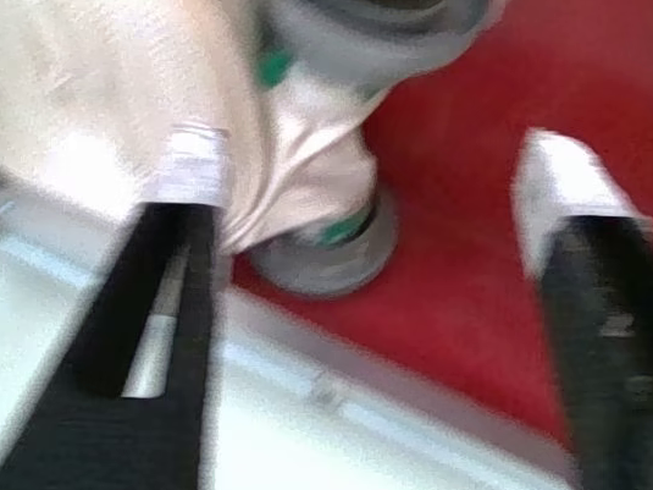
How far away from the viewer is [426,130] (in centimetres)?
49.3

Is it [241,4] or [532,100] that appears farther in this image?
[532,100]

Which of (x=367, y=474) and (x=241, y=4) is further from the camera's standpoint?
(x=367, y=474)

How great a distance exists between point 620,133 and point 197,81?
9.18 inches

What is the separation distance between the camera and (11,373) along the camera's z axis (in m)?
0.48

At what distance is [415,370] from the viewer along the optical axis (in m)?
0.52

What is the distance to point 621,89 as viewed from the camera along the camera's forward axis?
1.344 ft

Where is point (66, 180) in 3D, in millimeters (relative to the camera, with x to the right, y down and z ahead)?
(-154, -39, 460)

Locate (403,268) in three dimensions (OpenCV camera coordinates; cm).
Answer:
(5.1, 1.4, 55.0)

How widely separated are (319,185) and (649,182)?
18.8 cm

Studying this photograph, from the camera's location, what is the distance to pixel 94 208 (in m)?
0.47

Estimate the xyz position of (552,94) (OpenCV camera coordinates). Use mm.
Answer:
(121, -83, 429)

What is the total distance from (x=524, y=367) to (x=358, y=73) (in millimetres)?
266

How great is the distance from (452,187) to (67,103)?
25.4cm

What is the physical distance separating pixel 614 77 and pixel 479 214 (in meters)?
0.15

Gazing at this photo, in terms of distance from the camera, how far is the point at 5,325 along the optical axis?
1.575ft

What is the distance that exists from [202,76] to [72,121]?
100 millimetres

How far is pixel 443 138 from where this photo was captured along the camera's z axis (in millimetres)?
494

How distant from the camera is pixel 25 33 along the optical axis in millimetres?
357

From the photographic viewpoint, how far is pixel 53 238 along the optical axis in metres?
0.48
